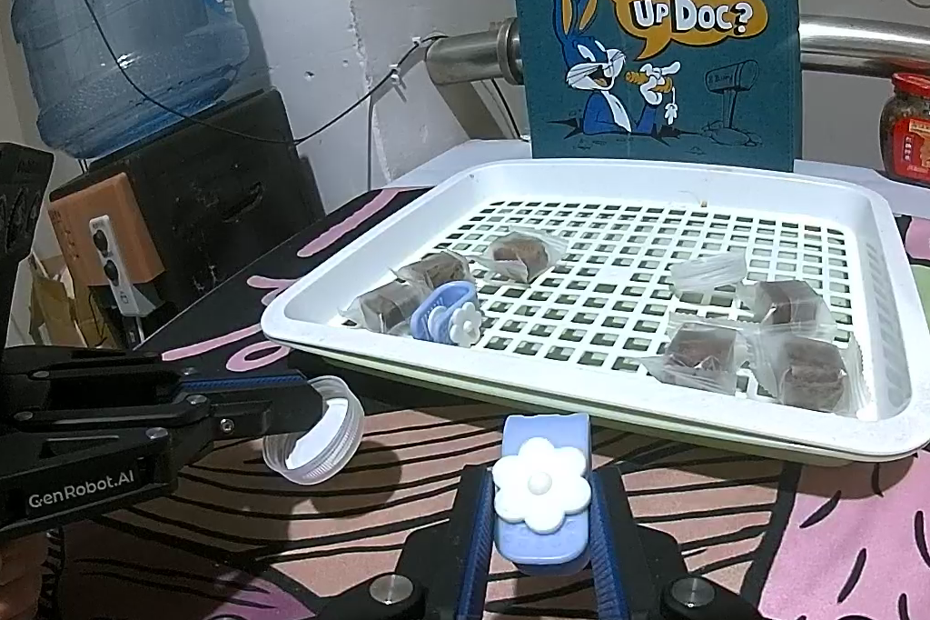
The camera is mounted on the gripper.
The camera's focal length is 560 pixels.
Operator: If the image were rotated 90 degrees counterclockwise, would the white flower at [539, 481] be below or above the red jar?
(A) below
(B) above
Robot: (A)
Operator: Which side of the red jar, left or right from the camera's view, is nearer to the blue clip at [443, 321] for a hand to reach in?
(A) right
(B) left
Robot: (B)
Operator: If one were laid flat on top of the other, which could completely hide the other from above, the red jar or the white flower at [539, 481]?
(A) the white flower
(B) the red jar
Robot: (B)
Operator: Along a one-metre shelf, which could you line up fewer of, end to end: the red jar or the white flower at [539, 481]?
(A) the red jar
(B) the white flower
Robot: (A)
Operator: When painting this scene from back to front, would the white flower at [539, 481] be painted before the blue clip?
(A) yes
(B) no
Robot: (B)
